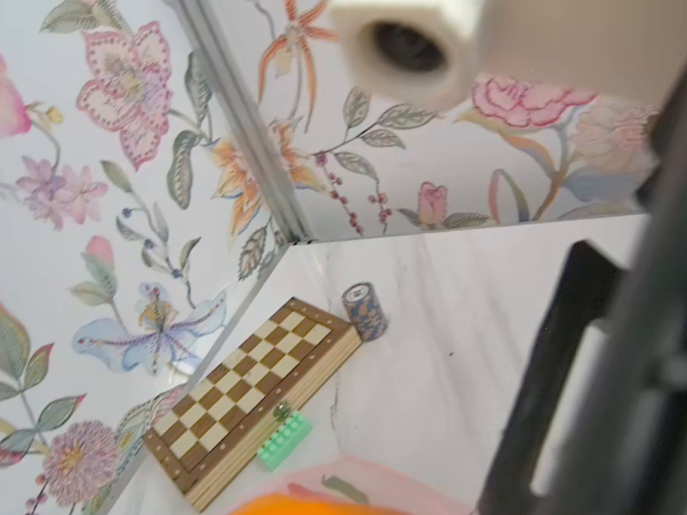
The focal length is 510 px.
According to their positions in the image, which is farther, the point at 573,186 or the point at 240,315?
the point at 240,315

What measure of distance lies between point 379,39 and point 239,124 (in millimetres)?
713

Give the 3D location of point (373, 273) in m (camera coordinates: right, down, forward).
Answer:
(0.039, 0.022, 0.682)

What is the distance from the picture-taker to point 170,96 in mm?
706

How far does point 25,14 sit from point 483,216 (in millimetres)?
604

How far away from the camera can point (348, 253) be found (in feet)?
2.45

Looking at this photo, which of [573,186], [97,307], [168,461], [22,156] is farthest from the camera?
[573,186]

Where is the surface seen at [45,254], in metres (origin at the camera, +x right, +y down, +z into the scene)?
(-0.328, -0.001, 0.552)

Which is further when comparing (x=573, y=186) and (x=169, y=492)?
(x=573, y=186)

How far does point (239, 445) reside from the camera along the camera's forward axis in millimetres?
492

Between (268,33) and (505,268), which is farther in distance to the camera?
(268,33)

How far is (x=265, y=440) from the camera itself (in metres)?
0.51

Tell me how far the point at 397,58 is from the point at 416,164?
62.9 cm

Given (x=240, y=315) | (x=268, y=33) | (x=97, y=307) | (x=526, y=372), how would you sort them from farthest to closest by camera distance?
(x=240, y=315), (x=268, y=33), (x=97, y=307), (x=526, y=372)

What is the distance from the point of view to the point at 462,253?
2.117 ft

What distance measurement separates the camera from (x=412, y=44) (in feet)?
0.39

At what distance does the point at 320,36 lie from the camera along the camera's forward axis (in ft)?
2.26

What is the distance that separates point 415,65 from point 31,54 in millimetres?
578

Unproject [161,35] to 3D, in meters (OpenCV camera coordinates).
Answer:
(-0.245, -0.275, 0.695)

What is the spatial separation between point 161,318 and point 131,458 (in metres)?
0.17

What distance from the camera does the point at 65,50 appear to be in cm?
58.5

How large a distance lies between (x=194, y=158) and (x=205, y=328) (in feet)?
0.76

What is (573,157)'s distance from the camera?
648 millimetres
